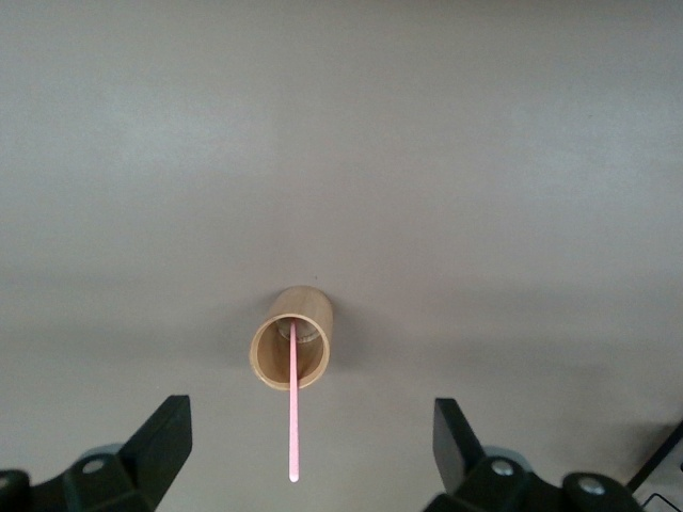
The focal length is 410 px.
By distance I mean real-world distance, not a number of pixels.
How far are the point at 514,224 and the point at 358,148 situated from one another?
21.6cm

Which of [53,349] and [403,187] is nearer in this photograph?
[403,187]

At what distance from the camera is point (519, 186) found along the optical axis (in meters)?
0.505

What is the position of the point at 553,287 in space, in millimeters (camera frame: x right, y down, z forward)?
(267, 38, 524)

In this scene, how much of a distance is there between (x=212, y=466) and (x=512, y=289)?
472mm

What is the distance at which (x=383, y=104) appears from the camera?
49.2 centimetres

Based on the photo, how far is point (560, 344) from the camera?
535 millimetres

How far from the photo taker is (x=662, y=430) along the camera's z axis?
0.552 metres

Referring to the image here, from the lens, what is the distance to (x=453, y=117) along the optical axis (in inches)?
19.43

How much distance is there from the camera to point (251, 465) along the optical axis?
56.8cm

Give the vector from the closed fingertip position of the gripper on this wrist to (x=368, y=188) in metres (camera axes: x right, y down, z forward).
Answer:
(0.041, -0.145, 0.344)

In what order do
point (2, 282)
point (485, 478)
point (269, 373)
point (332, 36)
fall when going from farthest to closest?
point (2, 282)
point (332, 36)
point (269, 373)
point (485, 478)

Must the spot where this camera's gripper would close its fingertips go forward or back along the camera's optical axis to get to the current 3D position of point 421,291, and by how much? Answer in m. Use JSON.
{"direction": "forward", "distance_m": 0.363}

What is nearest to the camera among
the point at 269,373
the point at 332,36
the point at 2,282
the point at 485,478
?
the point at 485,478

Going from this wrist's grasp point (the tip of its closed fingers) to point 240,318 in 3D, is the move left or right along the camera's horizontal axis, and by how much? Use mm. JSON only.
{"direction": "left", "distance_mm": 123}

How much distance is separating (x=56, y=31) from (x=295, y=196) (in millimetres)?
340

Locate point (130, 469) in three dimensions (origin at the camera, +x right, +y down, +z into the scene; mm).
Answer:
(-59, 59, 113)

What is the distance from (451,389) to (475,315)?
10.6 centimetres

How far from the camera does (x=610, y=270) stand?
20.46 inches

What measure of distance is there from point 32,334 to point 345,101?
0.508 metres

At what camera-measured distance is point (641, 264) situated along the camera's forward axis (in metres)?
0.518

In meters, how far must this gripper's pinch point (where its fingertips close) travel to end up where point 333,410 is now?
0.416

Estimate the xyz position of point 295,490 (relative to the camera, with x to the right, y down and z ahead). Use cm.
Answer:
(-6.9, 32.5, 57.4)

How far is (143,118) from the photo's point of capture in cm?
49.8

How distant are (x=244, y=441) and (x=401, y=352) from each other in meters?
0.248

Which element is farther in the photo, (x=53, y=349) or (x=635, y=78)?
(x=53, y=349)
